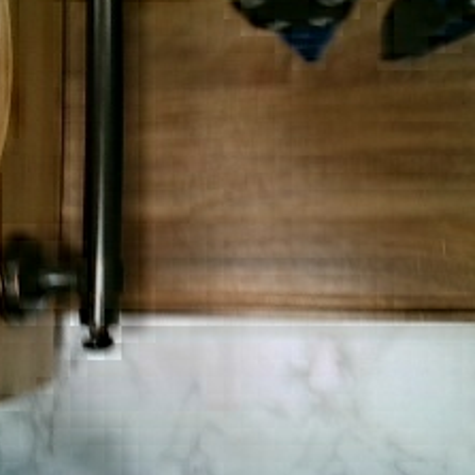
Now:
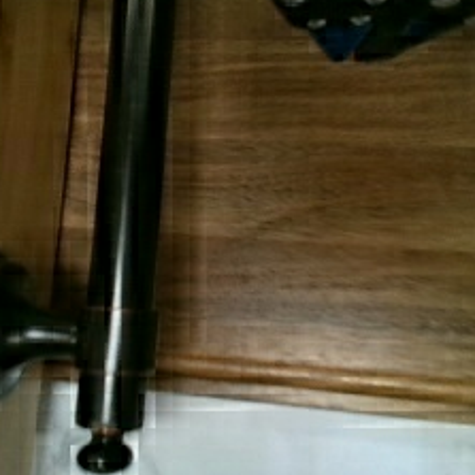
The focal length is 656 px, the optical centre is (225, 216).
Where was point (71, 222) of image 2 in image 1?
[67, 212]
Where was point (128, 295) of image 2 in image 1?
[108, 248]
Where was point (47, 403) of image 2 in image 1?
[59, 331]
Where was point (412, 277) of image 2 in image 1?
[286, 235]
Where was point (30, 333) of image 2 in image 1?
[50, 279]
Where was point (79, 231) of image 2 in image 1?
[73, 217]
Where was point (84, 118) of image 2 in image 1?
[70, 143]
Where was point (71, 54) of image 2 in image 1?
[59, 101]
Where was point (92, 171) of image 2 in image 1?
[79, 181]
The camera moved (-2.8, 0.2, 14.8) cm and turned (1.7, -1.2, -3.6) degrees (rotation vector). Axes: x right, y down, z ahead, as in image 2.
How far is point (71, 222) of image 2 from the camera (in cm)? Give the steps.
Same point in image 1: (67, 212)
Lens distortion: small
Without the rotation = (67, 212) rotated by (-1.7, 1.2, 3.6) degrees = (81, 222)
Disparity in x = 81 - 71 = 10 px
Pixels from centre = 81 - 225 = -144 px
Depth = (focal length × move right - pixels from centre × move ahead) / disparity = (656 × (-2.8) - (-144) × 14.8) / 10 = (-1836.8 - (-2131.2)) / 10 = 294.4 / 10 = 29.4 cm
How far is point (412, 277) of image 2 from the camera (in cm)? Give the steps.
Same point in image 1: (286, 235)
Lens distortion: small
Without the rotation = (286, 235) rotated by (-1.7, 1.2, 3.6) degrees = (298, 259)
Disparity in x = 298 - 412 = -114 px
Pixels from centre = 298 - 225 = 73 px
Depth = (focal length × move right - pixels from centre × move ahead) / disparity = (656 × (-2.8) - 73 × 14.8) / (-114) = (-1836.8 - 1080.4) / (-114) = -2917.2 / (-114) = 25.6 cm
